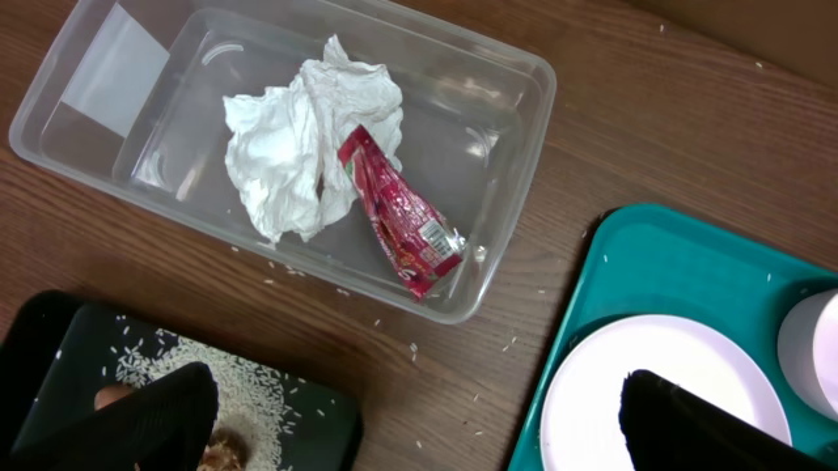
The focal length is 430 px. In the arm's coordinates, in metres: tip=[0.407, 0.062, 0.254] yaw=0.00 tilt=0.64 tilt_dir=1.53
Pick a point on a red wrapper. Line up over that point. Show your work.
Red wrapper: at (420, 244)
Going straight down, the gripper lands at: (410, 336)
Gap right in the picture ≈ 0.008 m
Gap up in the picture ≈ 0.074 m
Picture right, in the arm's axes = (cos(yaw), sin(yaw)) = (cos(0.00), sin(0.00)) = (1.000, 0.000)
Picture up, in the arm's axes = (-sin(yaw), cos(yaw)) = (0.000, 1.000)
Move = gap right * picture right + gap up * picture up = 0.008 * (1.000, 0.000) + 0.074 * (0.000, 1.000) = (0.008, 0.074) m
Goal = tip + move = (0.407, 0.062) + (0.008, 0.074) = (0.415, 0.136) m
Length of the move = sqrt(0.008^2 + 0.074^2) = 0.074 m
Already lined up (within 0.02 m)? 0.074 >= 0.02, so no
